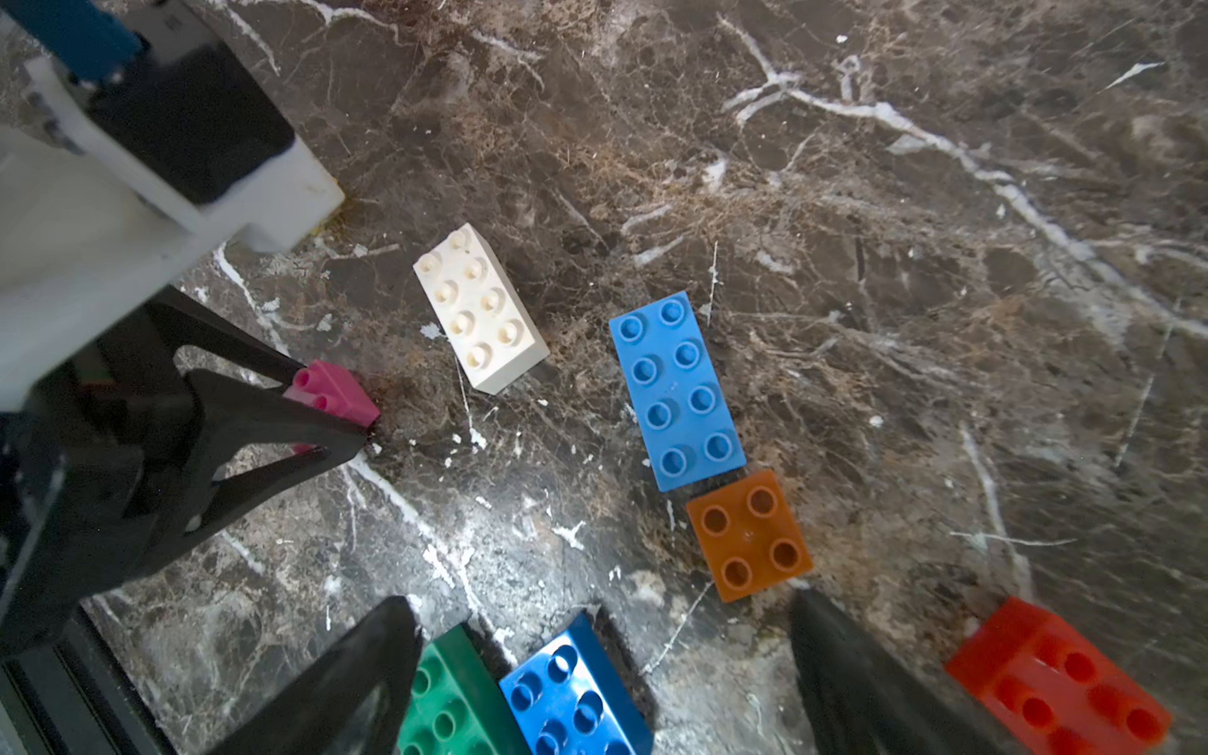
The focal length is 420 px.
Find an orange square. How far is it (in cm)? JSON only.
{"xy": [748, 533], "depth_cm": 14.1}
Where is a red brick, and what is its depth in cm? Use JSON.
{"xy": [1056, 679], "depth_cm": 11.6}
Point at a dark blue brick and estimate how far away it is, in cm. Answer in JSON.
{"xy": [576, 694], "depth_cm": 14.5}
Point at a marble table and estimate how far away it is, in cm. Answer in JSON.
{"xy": [915, 261], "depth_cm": 16.2}
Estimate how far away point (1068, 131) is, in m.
0.16
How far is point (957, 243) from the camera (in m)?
0.16
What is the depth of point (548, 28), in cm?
22.2
